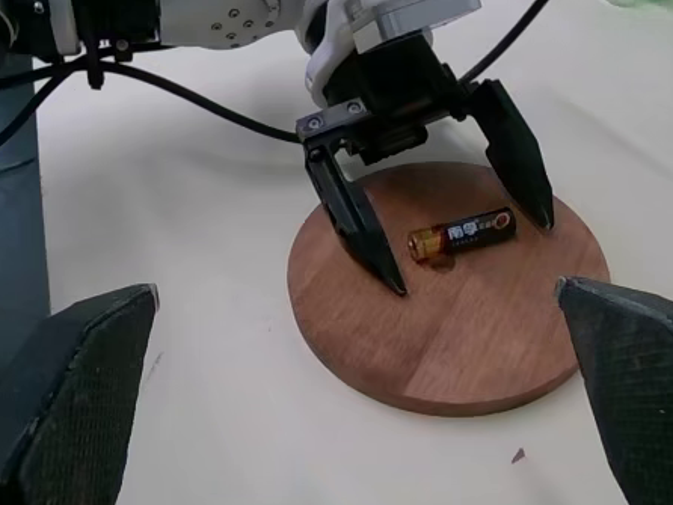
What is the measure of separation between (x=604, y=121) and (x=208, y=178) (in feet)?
0.731

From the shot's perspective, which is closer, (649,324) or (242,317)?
(649,324)

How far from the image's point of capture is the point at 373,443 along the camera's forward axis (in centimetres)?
22.5

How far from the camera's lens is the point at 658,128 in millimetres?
335

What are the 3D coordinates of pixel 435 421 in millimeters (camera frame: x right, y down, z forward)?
(37, 64, 230)

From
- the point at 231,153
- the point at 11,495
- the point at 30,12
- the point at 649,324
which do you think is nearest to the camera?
the point at 11,495

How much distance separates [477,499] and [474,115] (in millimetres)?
174

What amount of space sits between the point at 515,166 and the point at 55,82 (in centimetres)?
23.4

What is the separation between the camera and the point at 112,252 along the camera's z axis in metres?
0.294

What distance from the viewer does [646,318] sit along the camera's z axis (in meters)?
0.081

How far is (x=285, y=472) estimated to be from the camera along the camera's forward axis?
0.219 m

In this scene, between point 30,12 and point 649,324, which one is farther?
point 30,12

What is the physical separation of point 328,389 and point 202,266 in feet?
0.292

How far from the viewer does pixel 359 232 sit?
264mm

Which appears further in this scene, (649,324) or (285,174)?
(285,174)

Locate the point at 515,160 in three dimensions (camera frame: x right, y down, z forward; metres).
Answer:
(0.083, -0.043, 0.281)

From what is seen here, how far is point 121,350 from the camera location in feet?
0.274

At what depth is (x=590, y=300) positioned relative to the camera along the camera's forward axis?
96 millimetres

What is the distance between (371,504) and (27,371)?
0.169 meters

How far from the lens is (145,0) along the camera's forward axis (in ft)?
0.888

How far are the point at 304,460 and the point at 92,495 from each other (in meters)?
0.158

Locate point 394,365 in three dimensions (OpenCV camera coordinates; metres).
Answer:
(0.023, 0.044, 0.237)

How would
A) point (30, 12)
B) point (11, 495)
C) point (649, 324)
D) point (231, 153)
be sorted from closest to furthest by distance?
point (11, 495) < point (649, 324) < point (30, 12) < point (231, 153)
